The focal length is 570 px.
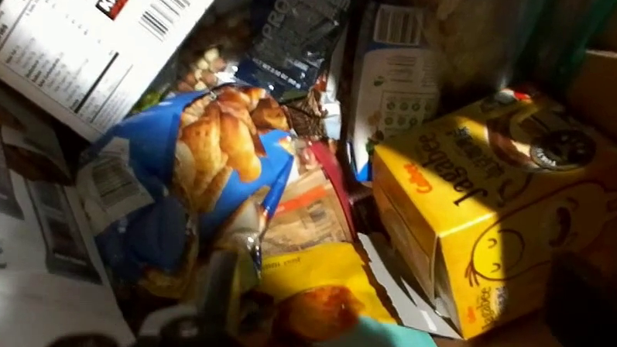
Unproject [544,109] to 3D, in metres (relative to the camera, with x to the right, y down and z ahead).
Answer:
(0.149, -0.040, 0.369)

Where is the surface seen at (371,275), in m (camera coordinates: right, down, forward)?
(0.044, 0.072, 0.400)

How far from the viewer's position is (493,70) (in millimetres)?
387

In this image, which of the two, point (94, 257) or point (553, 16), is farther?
point (553, 16)

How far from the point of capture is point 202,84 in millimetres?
416

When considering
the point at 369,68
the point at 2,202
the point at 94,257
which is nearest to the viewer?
the point at 2,202

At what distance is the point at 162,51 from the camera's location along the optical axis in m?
0.328

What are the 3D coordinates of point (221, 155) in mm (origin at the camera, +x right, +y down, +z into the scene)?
(-53, -11, 343)

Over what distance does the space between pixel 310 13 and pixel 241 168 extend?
0.121 meters

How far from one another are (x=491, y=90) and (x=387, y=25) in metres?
0.085

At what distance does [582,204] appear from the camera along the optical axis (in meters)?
0.334

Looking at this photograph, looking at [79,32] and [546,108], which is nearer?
[79,32]

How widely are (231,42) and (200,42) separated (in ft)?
0.074

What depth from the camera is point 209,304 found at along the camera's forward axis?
12.5cm

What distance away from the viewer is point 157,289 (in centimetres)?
32.4

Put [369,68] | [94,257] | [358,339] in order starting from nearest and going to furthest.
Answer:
[94,257] → [358,339] → [369,68]

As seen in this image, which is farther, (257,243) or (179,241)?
(257,243)

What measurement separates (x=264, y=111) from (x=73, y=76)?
0.399 feet

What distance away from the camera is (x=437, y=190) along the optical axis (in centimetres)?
34.4

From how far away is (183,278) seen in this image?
32.5 centimetres

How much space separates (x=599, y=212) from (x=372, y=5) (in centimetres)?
19.1

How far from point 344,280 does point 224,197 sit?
11.1cm

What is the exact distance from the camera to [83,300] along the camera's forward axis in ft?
0.897
